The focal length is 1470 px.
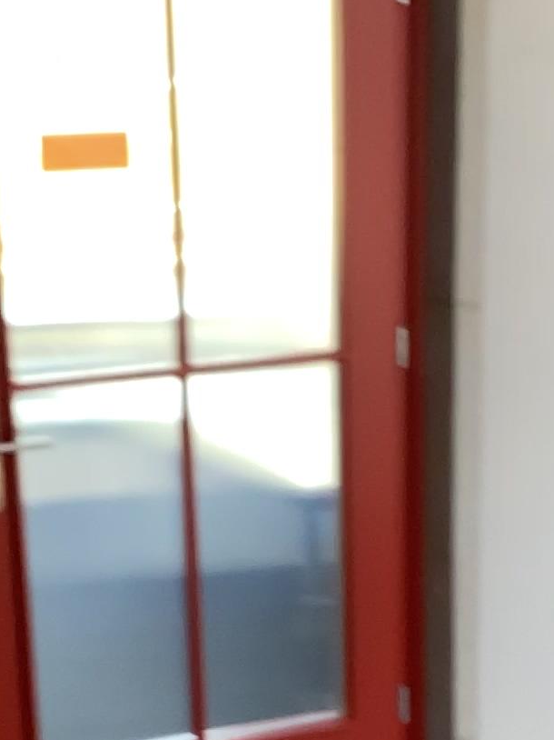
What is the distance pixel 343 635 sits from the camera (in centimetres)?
348

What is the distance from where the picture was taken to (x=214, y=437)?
10.5 ft

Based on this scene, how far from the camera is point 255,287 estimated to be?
10.6 feet

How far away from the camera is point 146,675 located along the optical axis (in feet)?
10.7

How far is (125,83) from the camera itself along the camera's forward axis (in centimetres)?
303

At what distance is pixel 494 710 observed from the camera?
3.58 meters

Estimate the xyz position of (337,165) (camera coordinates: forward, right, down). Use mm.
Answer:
(3290, 131, -449)

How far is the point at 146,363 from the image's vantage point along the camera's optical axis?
312cm

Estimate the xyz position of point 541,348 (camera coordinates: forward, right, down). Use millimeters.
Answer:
(3475, 615, -46)

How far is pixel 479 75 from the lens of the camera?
3290mm

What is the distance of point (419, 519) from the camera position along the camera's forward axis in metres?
3.47
